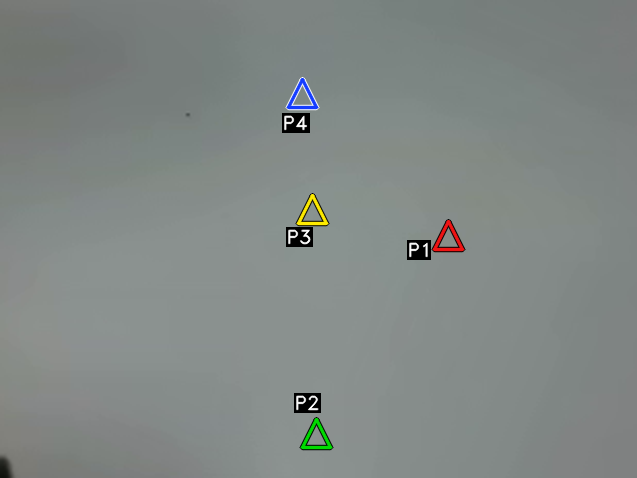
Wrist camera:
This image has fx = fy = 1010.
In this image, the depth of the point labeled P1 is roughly 38.8 centimetres.
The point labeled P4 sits 41.1 centimetres from the camera.
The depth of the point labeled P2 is 35.9 centimetres.
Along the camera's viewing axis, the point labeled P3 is 39.2 centimetres out.
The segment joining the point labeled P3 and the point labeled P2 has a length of 8.6 centimetres.
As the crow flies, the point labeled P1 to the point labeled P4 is 8.4 centimetres.
